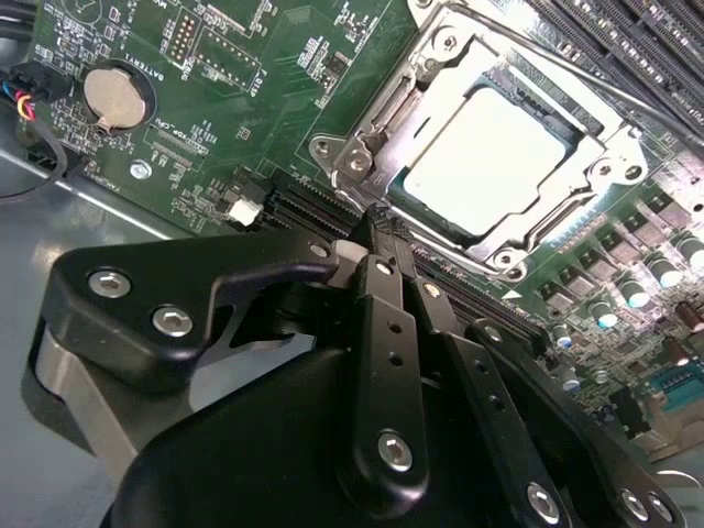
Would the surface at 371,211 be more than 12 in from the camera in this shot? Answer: Nope.
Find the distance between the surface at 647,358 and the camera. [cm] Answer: It's 21 cm away.
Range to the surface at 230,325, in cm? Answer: The camera is 9 cm from the surface at 230,325.
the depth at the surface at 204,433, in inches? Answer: The camera is 2 in from the surface at 204,433.
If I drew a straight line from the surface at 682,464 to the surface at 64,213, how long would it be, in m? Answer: ~0.28 m
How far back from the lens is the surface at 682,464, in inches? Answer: Depth: 8 in.
